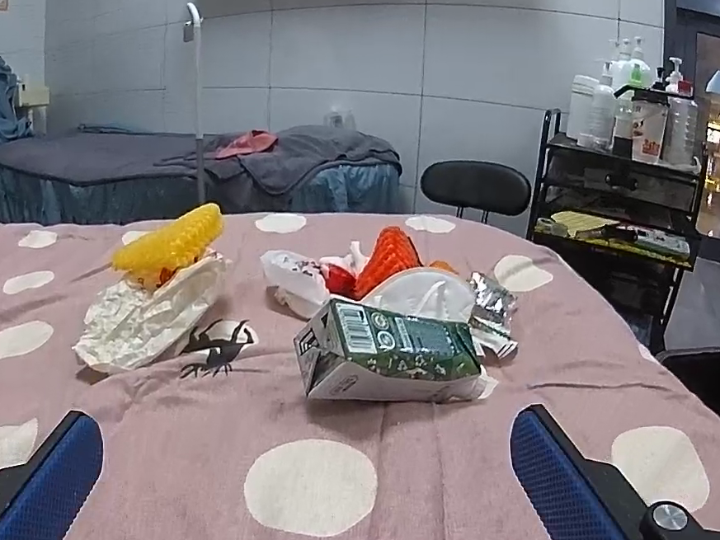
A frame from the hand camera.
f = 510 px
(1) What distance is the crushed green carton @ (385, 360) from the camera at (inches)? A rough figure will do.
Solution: Around 11 in.
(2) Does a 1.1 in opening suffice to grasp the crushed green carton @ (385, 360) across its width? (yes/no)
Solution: No.
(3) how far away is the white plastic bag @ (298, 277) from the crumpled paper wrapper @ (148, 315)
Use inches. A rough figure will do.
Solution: Around 5 in.
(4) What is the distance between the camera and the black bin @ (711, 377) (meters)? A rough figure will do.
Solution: Around 0.46 m.
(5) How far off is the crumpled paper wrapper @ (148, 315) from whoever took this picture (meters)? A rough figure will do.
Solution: Around 0.37 m.
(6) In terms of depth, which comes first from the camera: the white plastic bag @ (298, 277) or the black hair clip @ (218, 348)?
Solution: The black hair clip.
